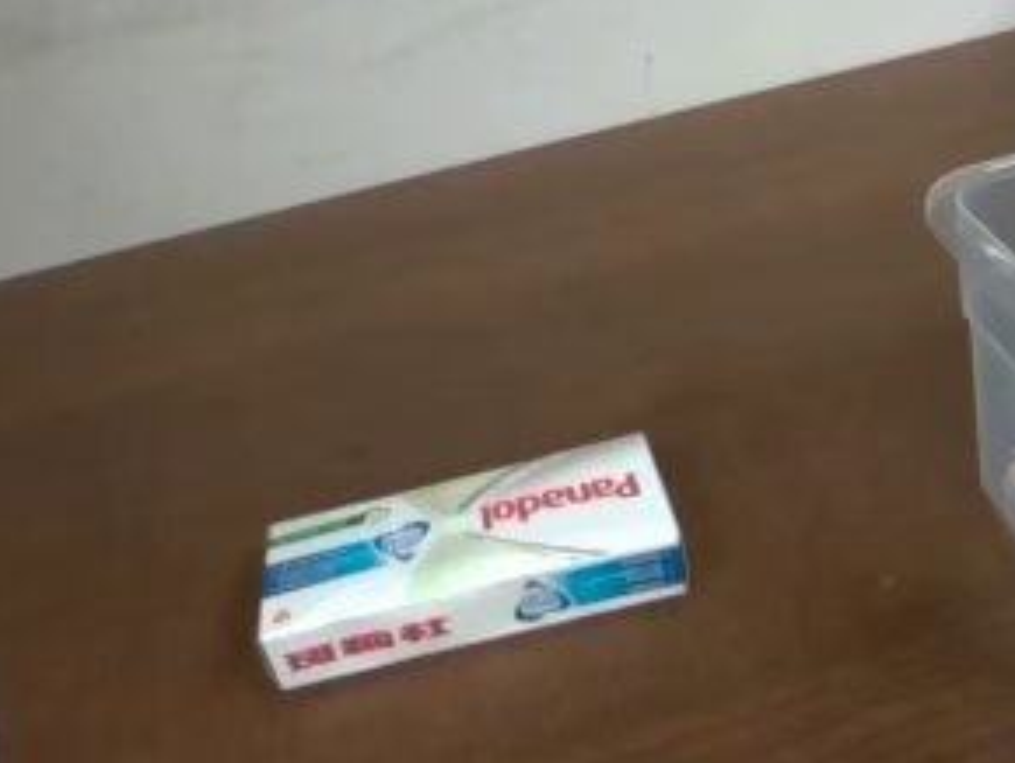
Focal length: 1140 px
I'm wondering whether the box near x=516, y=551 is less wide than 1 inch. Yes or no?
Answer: no
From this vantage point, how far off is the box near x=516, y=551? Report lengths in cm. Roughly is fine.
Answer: 33 centimeters
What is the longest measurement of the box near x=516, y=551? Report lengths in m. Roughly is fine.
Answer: 0.12 meters
